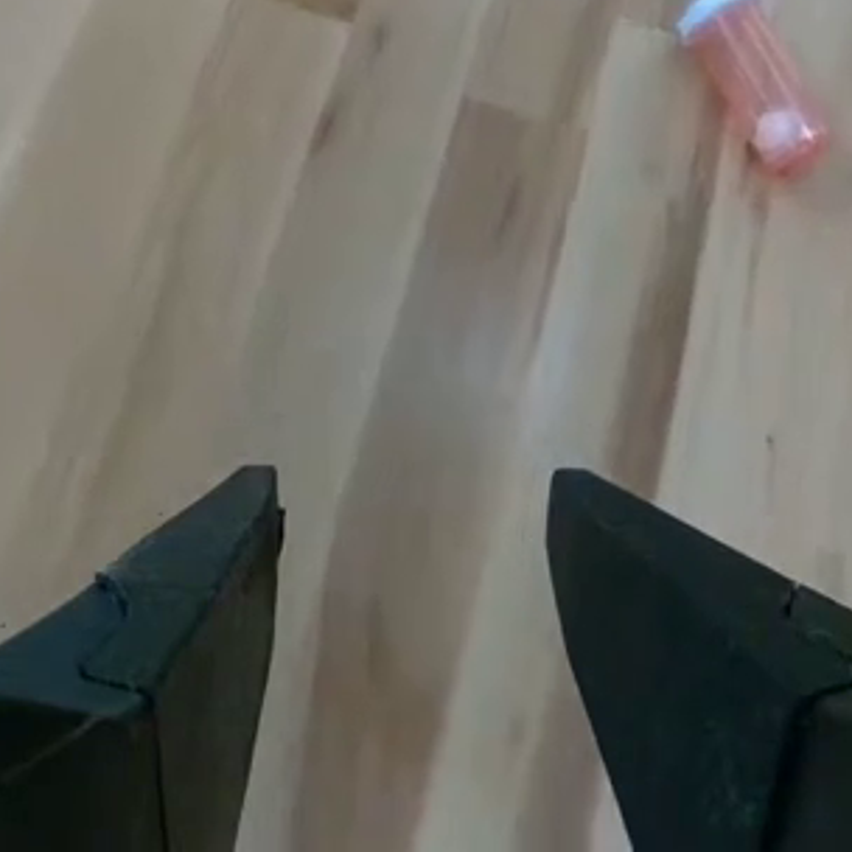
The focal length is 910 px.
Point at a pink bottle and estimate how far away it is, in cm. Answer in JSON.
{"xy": [755, 82], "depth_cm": 29.5}
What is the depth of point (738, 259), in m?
0.287
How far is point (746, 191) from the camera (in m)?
0.295
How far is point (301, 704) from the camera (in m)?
0.242
